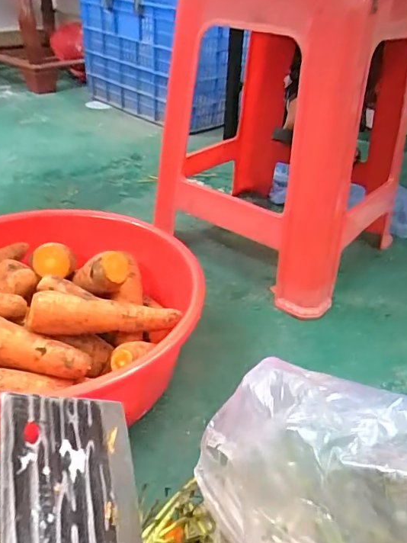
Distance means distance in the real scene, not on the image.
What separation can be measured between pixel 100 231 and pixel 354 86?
42.4cm

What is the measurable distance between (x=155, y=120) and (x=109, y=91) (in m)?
0.239

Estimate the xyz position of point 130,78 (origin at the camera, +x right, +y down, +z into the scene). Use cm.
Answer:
(-24.6, -65.3, 152.3)

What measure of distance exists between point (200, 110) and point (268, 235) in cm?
100.0

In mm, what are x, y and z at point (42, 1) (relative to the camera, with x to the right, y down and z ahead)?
(-829, -1386, 2334)

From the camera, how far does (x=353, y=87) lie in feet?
2.029

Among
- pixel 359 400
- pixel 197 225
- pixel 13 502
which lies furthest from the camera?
pixel 197 225

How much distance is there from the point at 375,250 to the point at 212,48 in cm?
84.2

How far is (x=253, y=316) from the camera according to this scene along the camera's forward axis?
712 millimetres

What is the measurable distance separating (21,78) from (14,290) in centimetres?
164.0

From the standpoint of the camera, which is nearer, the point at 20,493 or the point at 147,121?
the point at 20,493

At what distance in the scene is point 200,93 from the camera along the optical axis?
151.4cm

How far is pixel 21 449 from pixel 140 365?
0.243 meters

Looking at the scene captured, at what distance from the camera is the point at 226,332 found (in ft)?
2.230

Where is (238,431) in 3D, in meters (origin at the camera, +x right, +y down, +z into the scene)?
(0.025, 0.117, 0.325)

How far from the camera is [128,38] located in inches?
58.71

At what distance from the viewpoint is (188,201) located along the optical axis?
2.572 ft

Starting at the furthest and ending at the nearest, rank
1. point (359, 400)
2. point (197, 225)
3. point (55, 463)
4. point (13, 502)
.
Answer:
point (197, 225)
point (359, 400)
point (55, 463)
point (13, 502)

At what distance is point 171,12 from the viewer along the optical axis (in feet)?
4.029

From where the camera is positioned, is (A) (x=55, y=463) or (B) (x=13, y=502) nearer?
(B) (x=13, y=502)

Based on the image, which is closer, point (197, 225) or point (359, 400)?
point (359, 400)

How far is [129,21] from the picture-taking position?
1442 mm

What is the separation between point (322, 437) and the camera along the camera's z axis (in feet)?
0.878
